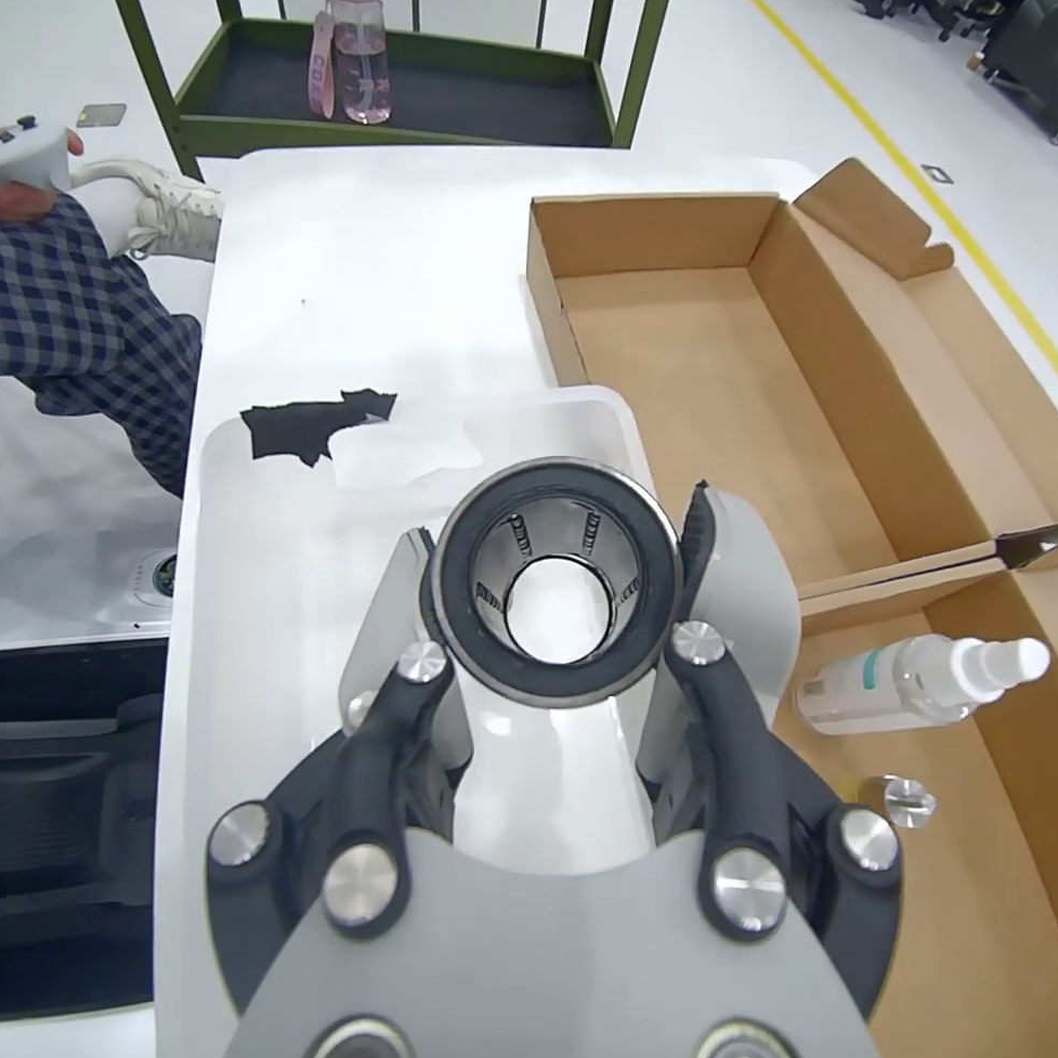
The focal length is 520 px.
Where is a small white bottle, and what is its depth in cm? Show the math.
Position in the image: (929, 680)
Edge pixels: (917, 637), (928, 726)
Apparent span = sqrt((928 - 917)^2 + (726 - 637)^2) = 90 px
Physical span ≈ 3.9 cm
Distance = focal length * physical span / apparent span = 520 * 3.9 / 90 = 22.5 cm
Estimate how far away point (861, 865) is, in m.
0.065
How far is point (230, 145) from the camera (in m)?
0.698
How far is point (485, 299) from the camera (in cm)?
41.2
